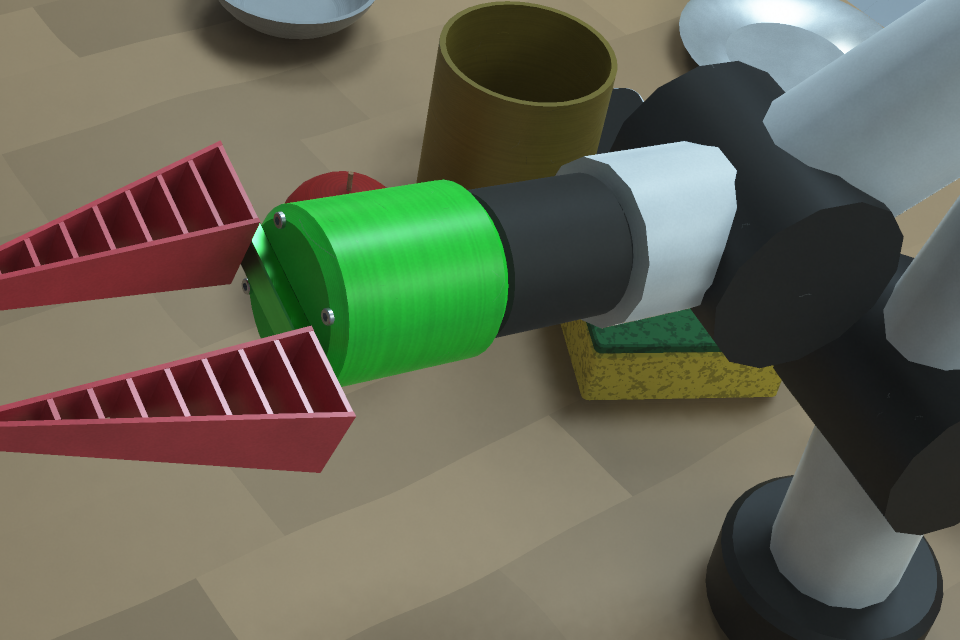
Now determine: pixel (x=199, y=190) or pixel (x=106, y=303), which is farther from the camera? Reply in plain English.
Pixel (x=106, y=303), it's more distant.
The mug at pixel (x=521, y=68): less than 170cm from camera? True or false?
True
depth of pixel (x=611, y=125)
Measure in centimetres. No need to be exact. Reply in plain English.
Maybe 96cm.
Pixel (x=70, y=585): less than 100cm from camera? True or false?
True
